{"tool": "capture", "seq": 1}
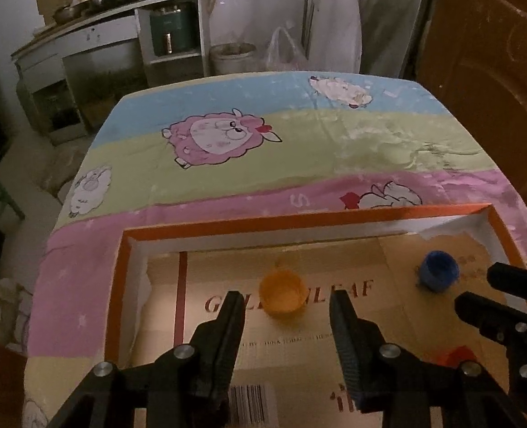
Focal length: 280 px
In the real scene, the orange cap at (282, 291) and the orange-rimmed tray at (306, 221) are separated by 5 centimetres, point to point.
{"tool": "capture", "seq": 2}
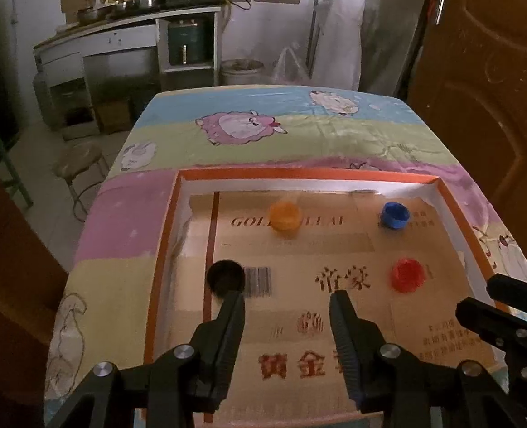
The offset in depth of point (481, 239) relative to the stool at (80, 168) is -69 centimetres.
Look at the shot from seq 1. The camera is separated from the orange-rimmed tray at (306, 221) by 18 centimetres.
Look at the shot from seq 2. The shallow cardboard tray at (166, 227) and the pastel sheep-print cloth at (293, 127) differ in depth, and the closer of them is the shallow cardboard tray.
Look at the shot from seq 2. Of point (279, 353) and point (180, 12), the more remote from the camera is point (180, 12).
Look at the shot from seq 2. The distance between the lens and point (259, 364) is 18 centimetres.
